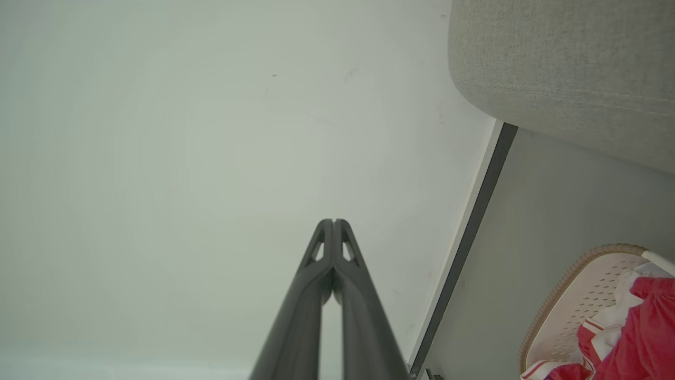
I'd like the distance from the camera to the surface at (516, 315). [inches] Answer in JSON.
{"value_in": 24.0}
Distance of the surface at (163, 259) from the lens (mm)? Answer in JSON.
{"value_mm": 746}
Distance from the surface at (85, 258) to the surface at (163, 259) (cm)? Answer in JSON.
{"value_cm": 22.9}
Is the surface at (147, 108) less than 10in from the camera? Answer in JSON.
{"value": false}
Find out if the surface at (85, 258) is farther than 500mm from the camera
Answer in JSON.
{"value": true}
